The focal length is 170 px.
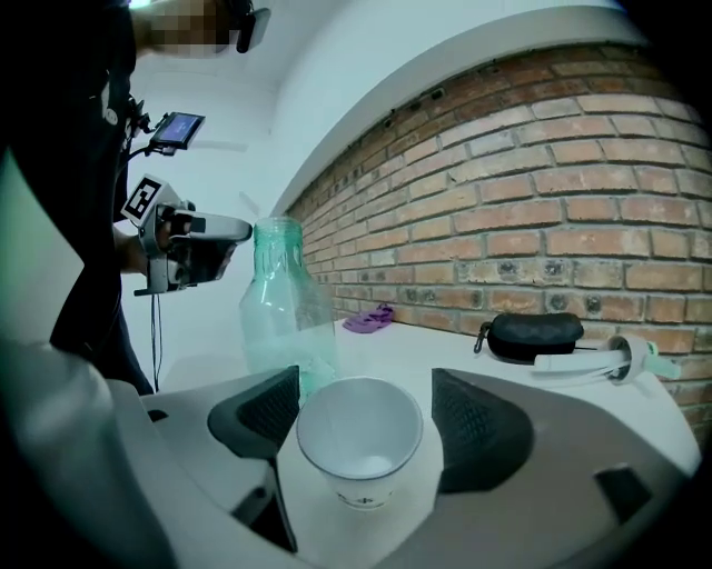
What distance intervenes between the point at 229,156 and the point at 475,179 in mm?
1772

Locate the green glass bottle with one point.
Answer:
[283, 299]

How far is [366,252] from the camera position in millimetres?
592

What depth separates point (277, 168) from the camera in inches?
36.72

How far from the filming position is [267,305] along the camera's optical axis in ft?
0.571

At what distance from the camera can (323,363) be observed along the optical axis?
0.194m

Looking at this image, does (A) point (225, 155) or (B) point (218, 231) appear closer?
(B) point (218, 231)

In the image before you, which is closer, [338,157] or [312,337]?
[312,337]

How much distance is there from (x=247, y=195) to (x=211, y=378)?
1.458m

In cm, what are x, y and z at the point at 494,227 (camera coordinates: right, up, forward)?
(28.5, 12.5, 28.7)

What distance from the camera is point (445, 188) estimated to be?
0.353 meters

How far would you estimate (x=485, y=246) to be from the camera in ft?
1.007

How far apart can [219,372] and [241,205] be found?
1.397 meters

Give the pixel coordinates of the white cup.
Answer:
(359, 439)

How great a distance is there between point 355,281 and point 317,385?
1.604 feet

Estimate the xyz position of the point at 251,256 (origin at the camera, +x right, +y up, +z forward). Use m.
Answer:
(-0.871, 0.248, 1.224)

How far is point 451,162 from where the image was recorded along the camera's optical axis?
328 mm

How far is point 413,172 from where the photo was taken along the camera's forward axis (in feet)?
1.346

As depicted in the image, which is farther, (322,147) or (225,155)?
(225,155)
